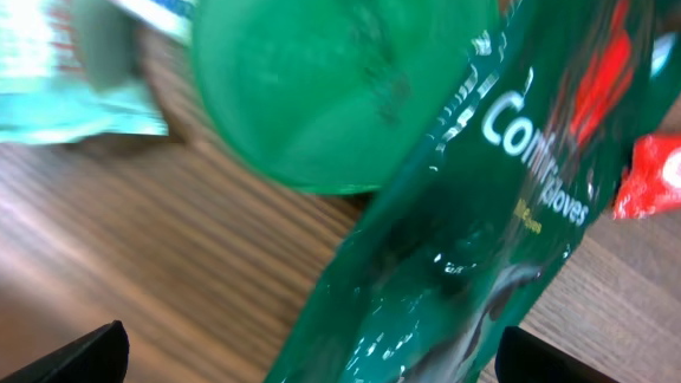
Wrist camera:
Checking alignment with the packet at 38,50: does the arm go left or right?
Left
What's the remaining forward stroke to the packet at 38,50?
0.066 m
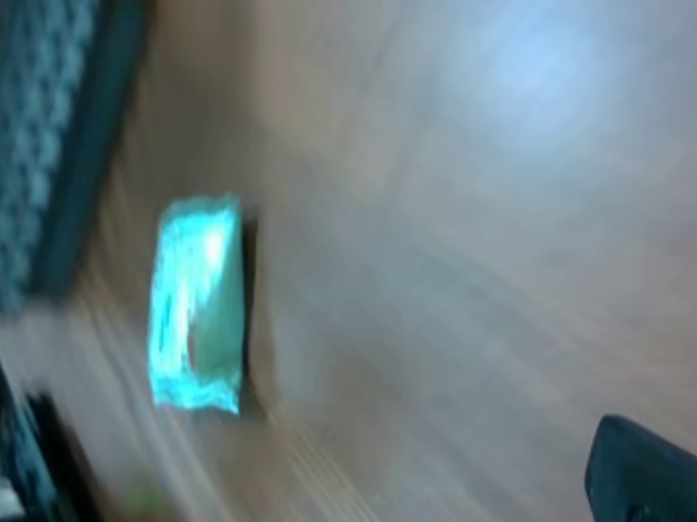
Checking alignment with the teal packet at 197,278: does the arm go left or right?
Left
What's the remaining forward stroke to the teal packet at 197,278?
0.261 m
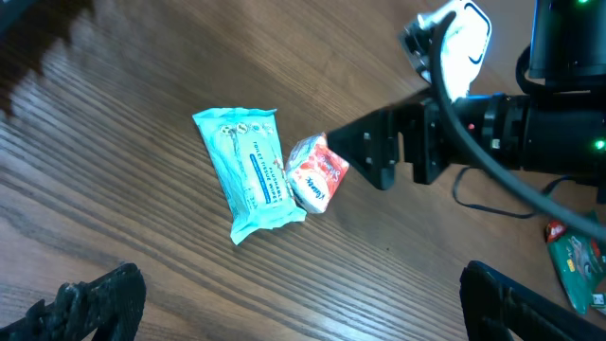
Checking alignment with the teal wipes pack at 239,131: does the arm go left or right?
Left
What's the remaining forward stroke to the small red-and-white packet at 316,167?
0.213 m
